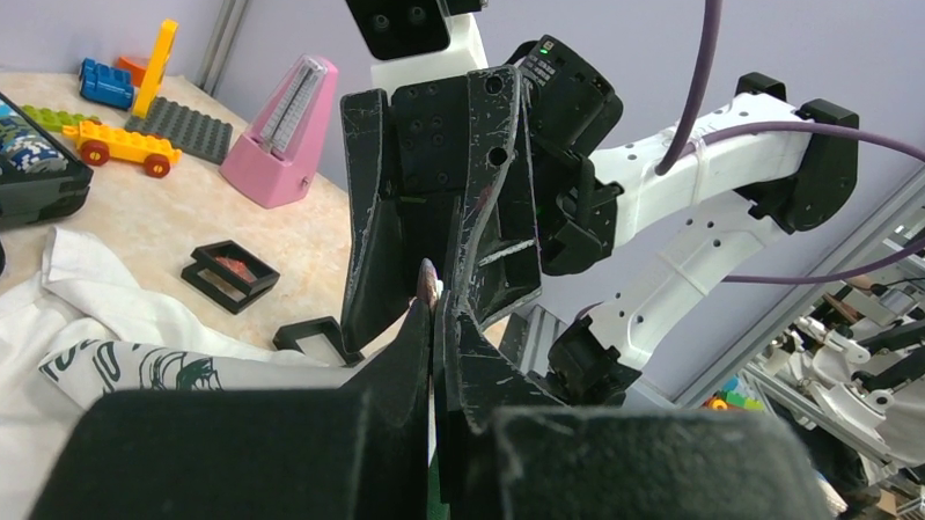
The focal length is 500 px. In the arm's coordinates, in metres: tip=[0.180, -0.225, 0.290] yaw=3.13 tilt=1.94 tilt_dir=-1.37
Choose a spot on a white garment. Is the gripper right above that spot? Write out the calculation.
White garment: at (14, 357)
Where the gripper would land: below the picture
Gap right in the picture ≈ -0.199 m
Gap up in the picture ≈ 0.153 m
Picture right, in the arm's axes = (cos(yaw), sin(yaw)) = (cos(3.13), sin(3.13)) = (-1.000, 0.012)
Picture up, in the arm's axes = (-sin(yaw), cos(yaw)) = (-0.012, -1.000)
Move = gap right × picture right + gap up × picture up = -0.199 × (-1.000, 0.012) + 0.153 × (-0.012, -1.000) = (0.197, -0.155) m
Target = tip + move = (0.180, -0.225) + (0.197, -0.155) = (0.377, -0.380) m
Distance to move = √(0.197² + (-0.155)²) = 0.251 m
Lined up (within 0.02 m)? 0.251 ≥ 0.02, so no
